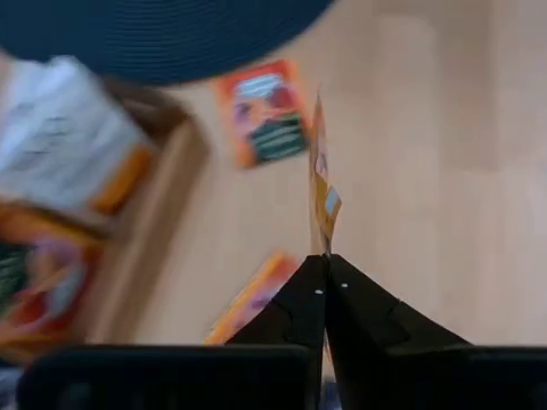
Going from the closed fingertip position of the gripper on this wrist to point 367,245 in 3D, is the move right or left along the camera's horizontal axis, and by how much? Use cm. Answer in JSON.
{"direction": "right", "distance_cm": 5.0}

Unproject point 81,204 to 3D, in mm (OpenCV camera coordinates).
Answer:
(-115, 0, 226)

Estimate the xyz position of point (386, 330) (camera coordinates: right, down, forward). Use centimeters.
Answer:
(1.9, 2.2, 6.2)

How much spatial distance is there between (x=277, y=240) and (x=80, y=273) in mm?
124

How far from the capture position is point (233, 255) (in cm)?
25.2

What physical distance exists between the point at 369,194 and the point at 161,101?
15.2cm

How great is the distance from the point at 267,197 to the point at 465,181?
144 mm

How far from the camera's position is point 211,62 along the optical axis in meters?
0.284

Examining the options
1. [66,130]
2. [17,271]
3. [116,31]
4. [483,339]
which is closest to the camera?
[17,271]

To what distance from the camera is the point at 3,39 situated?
0.292 metres

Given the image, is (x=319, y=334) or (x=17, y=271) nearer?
(x=319, y=334)

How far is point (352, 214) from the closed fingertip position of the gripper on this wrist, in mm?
154

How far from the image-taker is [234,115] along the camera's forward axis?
0.273 meters

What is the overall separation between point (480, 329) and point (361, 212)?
11.1cm

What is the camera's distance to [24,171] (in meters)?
0.195

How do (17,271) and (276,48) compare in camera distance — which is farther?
(276,48)

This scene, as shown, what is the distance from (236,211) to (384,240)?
0.344 ft

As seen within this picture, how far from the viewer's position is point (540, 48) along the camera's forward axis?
28.3cm

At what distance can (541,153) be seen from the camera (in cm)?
26.4

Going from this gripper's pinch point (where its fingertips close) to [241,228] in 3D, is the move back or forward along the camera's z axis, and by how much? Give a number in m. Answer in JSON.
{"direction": "forward", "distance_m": 0.148}

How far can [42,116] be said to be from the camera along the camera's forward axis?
19.4 centimetres

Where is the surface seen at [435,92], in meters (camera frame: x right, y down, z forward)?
(0.125, -0.086, 0.276)

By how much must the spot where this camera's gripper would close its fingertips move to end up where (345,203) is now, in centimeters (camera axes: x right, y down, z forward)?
(3.6, -2.1, 15.0)

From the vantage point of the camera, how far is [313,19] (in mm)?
292

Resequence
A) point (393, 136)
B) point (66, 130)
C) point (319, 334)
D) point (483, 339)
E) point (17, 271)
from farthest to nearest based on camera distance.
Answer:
point (393, 136) → point (483, 339) → point (66, 130) → point (17, 271) → point (319, 334)

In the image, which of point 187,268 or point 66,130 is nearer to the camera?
point 66,130

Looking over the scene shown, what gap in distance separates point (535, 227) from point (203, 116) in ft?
0.828
